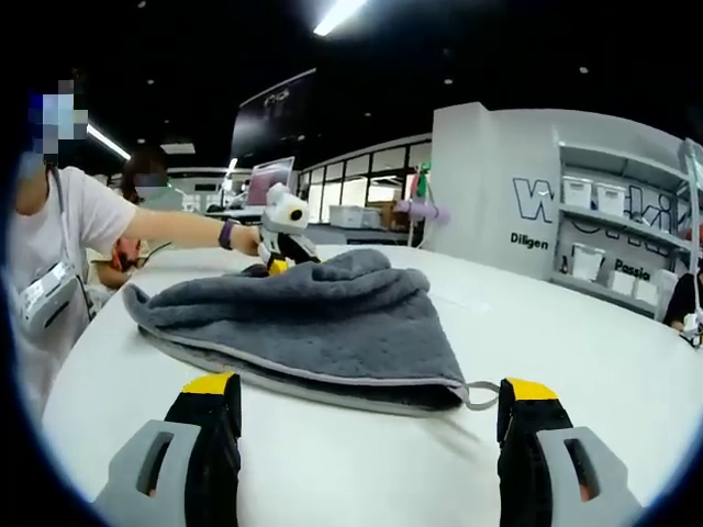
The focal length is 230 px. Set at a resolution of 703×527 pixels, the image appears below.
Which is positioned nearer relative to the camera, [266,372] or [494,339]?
[266,372]

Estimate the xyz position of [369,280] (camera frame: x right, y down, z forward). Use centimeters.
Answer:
(0.4, 0.6, 26.1)

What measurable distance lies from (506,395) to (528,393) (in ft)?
0.04

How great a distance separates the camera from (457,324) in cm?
30.1

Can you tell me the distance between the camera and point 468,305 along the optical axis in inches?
15.20

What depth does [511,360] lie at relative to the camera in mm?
209

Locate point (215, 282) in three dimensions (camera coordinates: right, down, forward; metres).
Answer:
(-0.155, 0.008, 0.203)

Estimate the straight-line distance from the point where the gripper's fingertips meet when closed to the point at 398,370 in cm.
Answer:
4.0

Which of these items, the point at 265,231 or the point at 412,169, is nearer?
the point at 265,231

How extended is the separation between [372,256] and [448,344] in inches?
6.02

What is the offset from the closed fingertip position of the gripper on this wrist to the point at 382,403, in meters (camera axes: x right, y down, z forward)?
(0.000, 0.036, 0.018)

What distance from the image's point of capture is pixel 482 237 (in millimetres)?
2384

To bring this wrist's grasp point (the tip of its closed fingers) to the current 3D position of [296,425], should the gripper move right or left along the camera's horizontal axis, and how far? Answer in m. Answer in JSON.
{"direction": "left", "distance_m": 0.056}

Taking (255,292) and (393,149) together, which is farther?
(393,149)

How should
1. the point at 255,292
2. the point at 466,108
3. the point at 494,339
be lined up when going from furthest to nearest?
the point at 466,108 → the point at 494,339 → the point at 255,292

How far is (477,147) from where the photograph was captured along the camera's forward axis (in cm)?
222.2

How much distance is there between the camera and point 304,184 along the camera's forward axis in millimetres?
6220

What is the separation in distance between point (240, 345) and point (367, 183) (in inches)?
198.75

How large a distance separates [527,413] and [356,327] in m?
0.18

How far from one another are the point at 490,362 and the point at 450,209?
8.931ft

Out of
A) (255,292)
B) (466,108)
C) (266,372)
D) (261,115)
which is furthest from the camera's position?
(466,108)

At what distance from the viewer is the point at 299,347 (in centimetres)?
18.6

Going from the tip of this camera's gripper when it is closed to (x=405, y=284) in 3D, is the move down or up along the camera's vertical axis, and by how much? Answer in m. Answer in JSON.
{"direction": "up", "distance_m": 0.043}

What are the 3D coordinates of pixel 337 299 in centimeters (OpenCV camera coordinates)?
(-2.9, 2.5, 23.8)

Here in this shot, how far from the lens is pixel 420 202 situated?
2.50m

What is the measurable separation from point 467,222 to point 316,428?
108.42 inches

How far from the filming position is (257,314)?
21.3cm
